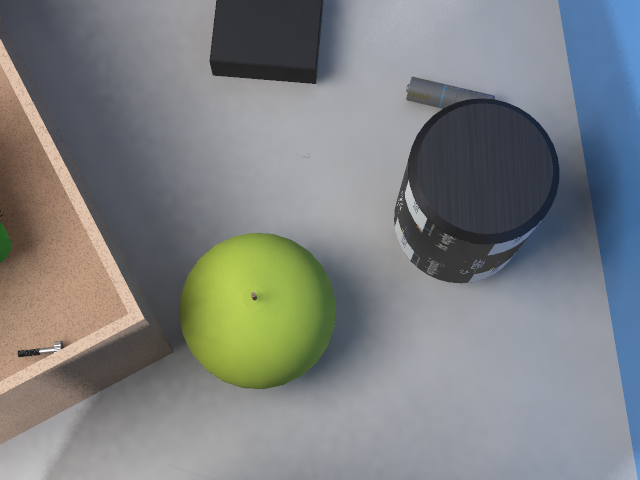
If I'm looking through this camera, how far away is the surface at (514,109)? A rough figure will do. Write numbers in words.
five hundred seventy-nine millimetres
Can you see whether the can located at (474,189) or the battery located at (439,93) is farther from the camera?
the battery
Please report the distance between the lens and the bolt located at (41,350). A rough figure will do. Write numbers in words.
six hundred fifty-one millimetres
